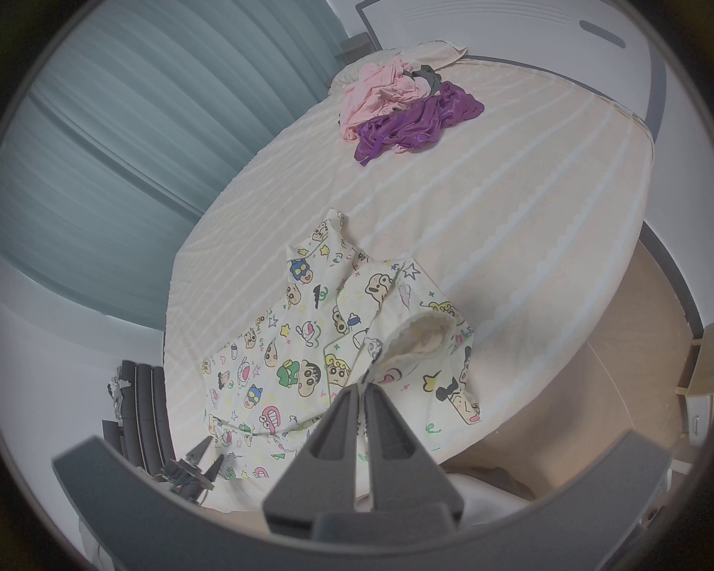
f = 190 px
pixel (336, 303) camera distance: 0.280 m.
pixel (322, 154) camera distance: 0.526 m.
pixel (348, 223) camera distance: 0.362 m.
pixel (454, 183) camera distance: 0.289 m.
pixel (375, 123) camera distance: 0.392 m.
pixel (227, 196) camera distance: 0.861 m.
